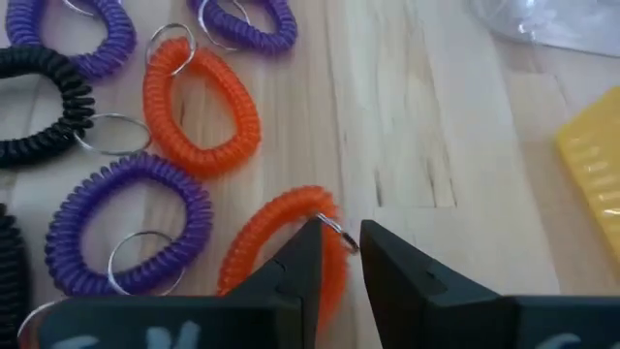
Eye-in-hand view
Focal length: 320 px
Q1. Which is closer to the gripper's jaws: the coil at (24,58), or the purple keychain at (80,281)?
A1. the purple keychain

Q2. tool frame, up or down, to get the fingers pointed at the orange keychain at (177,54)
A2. up

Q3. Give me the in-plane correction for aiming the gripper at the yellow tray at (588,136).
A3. 120 mm right, 22 mm up

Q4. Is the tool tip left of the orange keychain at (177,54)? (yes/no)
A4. no

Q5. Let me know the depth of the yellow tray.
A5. 146 mm

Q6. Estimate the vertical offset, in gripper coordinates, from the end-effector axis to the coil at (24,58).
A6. 56 mm up

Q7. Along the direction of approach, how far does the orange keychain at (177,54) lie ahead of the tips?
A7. 46 mm

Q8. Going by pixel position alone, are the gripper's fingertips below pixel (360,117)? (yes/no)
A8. yes

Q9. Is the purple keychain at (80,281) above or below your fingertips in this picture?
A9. below

